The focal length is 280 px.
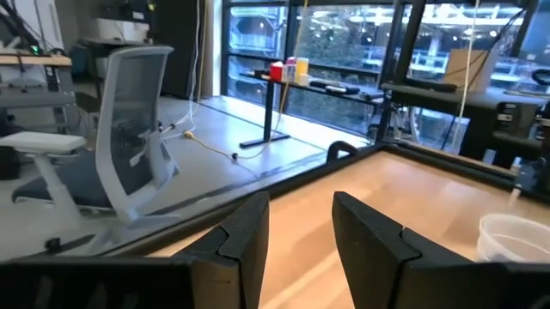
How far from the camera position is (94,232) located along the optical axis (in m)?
1.156

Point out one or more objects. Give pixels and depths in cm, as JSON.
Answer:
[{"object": "tupperware", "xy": [516, 236], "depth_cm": 32.9}]

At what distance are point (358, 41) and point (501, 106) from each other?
282.8cm

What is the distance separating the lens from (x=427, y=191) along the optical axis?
1.870ft

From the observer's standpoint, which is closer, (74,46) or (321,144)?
(74,46)

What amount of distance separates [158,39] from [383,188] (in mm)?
3121

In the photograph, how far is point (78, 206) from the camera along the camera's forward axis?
3.185 feet

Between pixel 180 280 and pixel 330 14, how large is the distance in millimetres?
3559

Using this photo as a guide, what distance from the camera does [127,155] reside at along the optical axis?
1063mm

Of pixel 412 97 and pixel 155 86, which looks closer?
pixel 412 97

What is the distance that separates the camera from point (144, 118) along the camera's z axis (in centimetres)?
113.9

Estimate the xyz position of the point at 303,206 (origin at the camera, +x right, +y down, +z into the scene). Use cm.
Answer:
(4.5, 8.3, 47.5)

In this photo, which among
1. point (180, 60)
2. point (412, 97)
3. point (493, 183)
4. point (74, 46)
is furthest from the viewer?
point (180, 60)

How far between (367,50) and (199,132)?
199.8cm

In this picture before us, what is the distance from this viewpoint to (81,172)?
41.03 inches

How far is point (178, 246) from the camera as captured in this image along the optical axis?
14.11 inches

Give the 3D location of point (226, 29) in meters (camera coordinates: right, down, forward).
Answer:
(-0.676, -1.695, 3.672)

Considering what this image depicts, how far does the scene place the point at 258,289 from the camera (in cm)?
8.4
